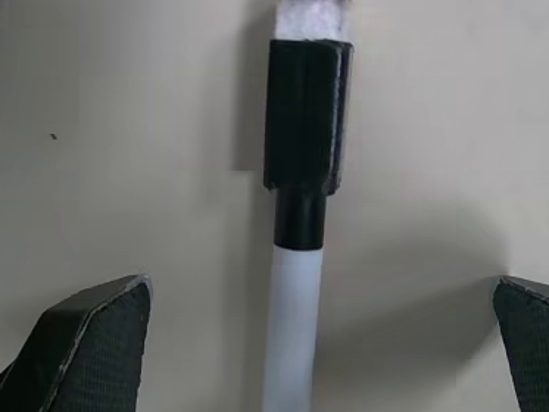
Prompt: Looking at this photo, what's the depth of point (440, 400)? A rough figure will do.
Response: 10 centimeters

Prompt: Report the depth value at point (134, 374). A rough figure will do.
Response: 10 centimeters

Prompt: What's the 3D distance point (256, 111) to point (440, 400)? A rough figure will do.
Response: 6 centimeters

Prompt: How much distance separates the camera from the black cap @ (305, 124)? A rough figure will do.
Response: 9 centimeters

